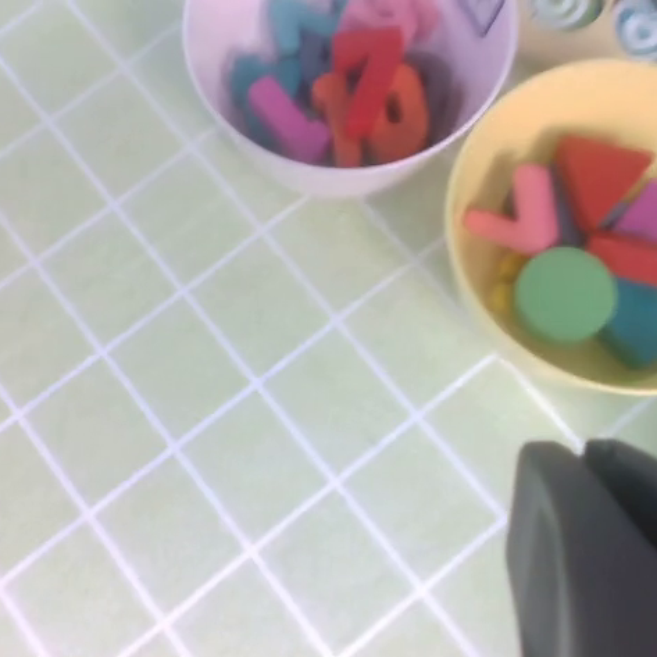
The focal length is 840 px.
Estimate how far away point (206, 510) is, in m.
0.304
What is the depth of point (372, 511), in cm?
29.9
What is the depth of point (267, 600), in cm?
29.3
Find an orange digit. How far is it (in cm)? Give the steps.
Position in the image: (399, 132)
Edge pixels: (383, 110), (428, 128)
Apparent span = sqrt((428 - 383)^2 + (128 - 110)^2) = 48 px
Real span: about 1.9 cm
Depth = focal length * real span / apparent span = 840 * 1.9 / 48 = 33.2 cm
